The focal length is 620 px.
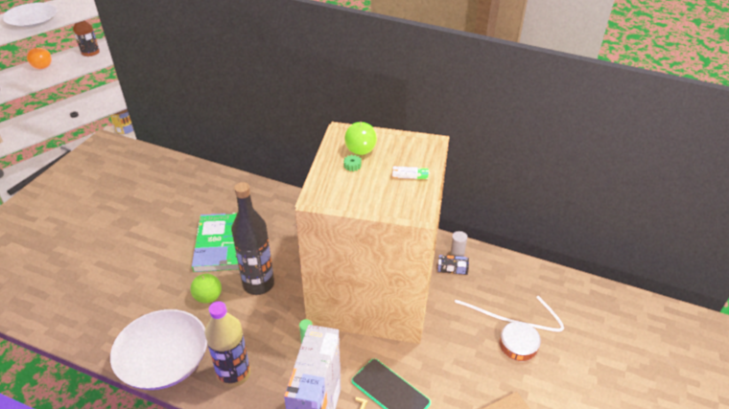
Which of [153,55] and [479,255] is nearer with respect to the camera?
[479,255]

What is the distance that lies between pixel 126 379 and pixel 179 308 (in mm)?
218

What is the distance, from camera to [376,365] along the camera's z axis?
1.30 meters

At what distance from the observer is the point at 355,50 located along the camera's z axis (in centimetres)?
153.5

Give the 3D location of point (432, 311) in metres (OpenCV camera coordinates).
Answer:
(0.156, 0.248, 1.414)

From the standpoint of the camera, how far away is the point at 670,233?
149.2 cm

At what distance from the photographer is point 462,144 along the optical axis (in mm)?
1580

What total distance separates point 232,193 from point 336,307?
56.0cm

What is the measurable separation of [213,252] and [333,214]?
1.654ft

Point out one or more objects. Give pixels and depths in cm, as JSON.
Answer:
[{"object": "bottle", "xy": [251, 245], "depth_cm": 133.8}, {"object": "bowl", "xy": [158, 350], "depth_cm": 133.2}]

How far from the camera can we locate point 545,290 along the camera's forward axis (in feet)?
4.79

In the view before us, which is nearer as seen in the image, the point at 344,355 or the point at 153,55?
the point at 344,355

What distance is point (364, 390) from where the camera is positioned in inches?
49.39

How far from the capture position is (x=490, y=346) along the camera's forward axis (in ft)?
4.41

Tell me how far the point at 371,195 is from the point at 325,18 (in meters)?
0.56

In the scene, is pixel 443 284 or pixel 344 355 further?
pixel 443 284

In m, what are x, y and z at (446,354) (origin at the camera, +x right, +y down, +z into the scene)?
(0.178, 0.326, 1.327)

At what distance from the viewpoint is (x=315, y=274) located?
1260 millimetres
